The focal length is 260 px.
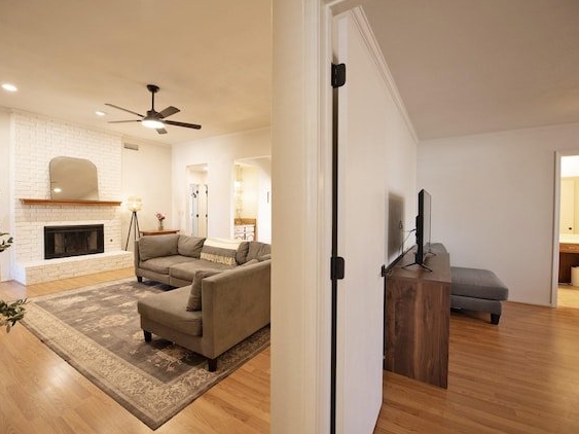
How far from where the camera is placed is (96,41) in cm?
251

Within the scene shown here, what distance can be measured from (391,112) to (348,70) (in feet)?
5.43

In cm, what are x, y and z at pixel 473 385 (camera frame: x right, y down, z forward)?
(142, 130, 203)

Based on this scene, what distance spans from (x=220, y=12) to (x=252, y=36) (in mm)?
380

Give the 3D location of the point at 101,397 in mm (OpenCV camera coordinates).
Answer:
(-1303, 1248, 1772)

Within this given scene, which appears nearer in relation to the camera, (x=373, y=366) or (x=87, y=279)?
(x=373, y=366)

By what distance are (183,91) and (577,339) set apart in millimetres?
5454

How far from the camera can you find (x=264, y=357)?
2336 mm

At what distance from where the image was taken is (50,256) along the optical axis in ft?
15.5

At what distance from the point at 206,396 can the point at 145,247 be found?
3.15 metres

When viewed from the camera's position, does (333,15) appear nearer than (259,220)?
Yes

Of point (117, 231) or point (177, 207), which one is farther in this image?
point (177, 207)

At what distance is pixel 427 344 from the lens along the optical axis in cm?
205

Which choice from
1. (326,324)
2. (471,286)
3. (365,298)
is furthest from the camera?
(471,286)

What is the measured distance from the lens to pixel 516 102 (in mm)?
2956

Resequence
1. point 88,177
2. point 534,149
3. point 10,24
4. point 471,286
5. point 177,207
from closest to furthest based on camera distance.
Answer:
point 10,24, point 471,286, point 534,149, point 88,177, point 177,207

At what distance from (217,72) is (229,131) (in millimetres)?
2518

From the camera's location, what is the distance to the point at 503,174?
4013 mm

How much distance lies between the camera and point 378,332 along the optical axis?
1.71 metres

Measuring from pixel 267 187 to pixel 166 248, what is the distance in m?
3.37

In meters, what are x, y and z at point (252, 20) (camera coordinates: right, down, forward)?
(-0.32, -1.68, 2.22)

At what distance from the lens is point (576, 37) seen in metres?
1.87

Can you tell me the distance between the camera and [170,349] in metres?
2.41
